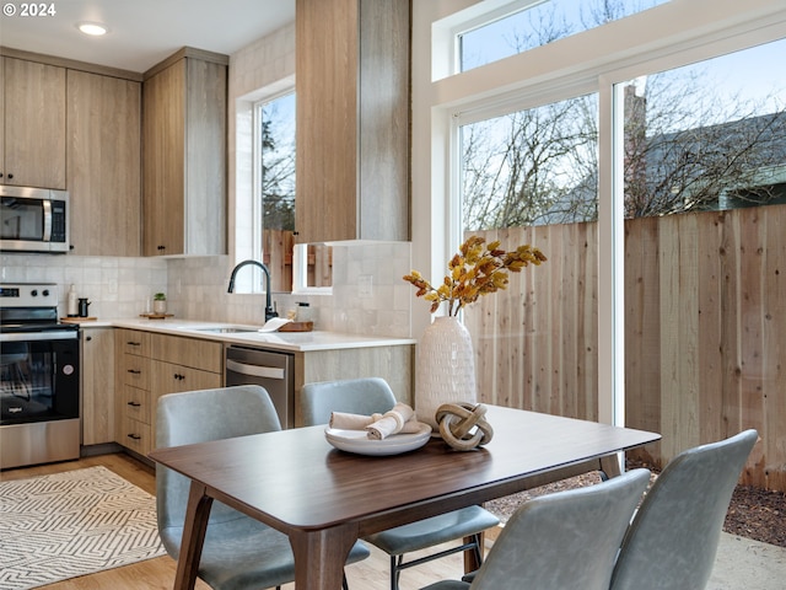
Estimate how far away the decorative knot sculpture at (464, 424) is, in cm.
165.1
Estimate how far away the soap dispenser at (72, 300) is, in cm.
512.9
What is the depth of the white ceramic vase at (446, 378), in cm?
175.8
